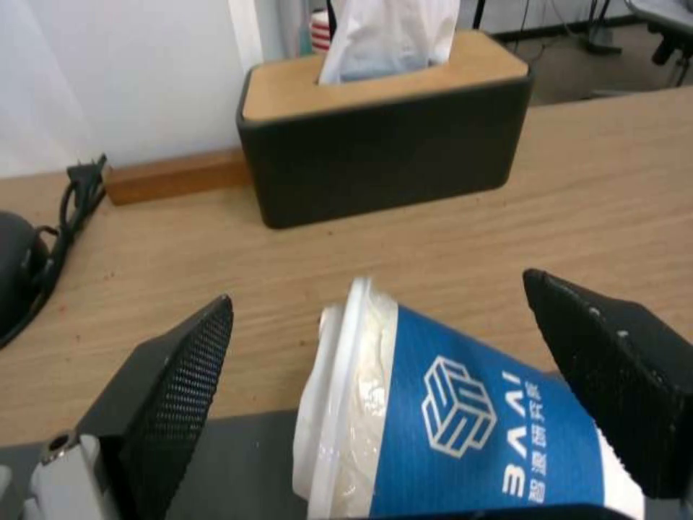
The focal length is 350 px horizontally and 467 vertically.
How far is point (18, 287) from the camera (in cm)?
29.2
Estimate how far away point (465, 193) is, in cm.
33.9
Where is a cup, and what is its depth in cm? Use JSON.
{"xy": [462, 419], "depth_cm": 13.7}
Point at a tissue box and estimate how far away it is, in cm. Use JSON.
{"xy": [383, 136], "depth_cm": 29.5}
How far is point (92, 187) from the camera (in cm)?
37.7
